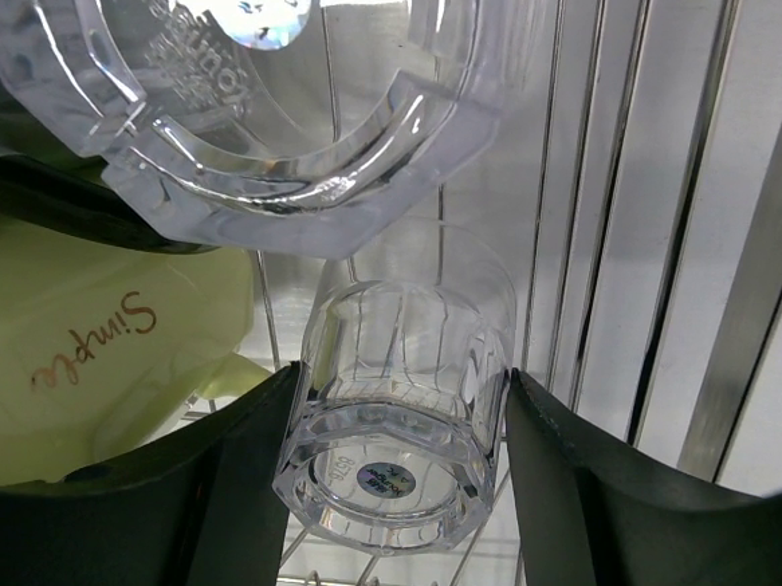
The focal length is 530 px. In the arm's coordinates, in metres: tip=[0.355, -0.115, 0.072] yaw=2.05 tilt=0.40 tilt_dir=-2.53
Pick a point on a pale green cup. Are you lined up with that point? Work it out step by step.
Pale green cup: pixel (107, 341)
Going straight down, the gripper lands at: (406, 379)
Offset right in the picture ≈ -0.063 m
Offset up in the picture ≈ 0.027 m
Picture right, in the arm's axes = (cos(yaw), sin(yaw)) = (cos(2.05), sin(2.05)) = (-0.461, 0.887)
Picture up, in the arm's axes = (-sin(yaw), cos(yaw)) = (-0.887, -0.461)
Move = offset right × picture right + offset up × picture up = -0.063 × (-0.461, 0.887) + 0.027 × (-0.887, -0.461) = (0.005, -0.068) m
Target = tip + move = (0.355, -0.115) + (0.005, -0.068) = (0.360, -0.183) m
Distance to move = √(0.005² + (-0.068)²) = 0.068 m
Lined up (within 0.02 m)? 0.068 ≥ 0.02, so no
